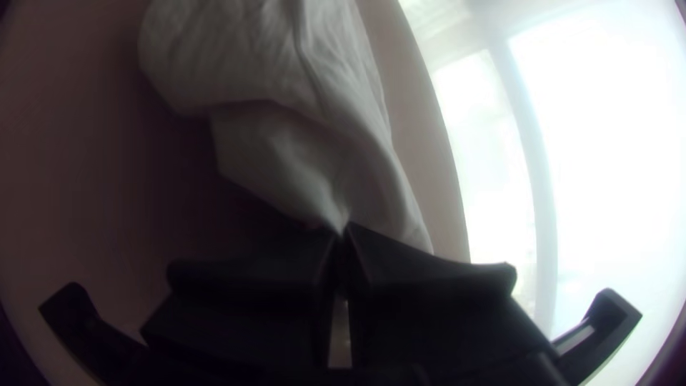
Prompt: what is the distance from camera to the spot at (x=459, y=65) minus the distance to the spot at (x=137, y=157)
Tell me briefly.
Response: Around 426 mm deeper.

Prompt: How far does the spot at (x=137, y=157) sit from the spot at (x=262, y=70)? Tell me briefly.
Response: Best guess: 106 mm.

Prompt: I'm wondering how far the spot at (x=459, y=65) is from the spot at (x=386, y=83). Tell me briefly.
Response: 348 mm or so.

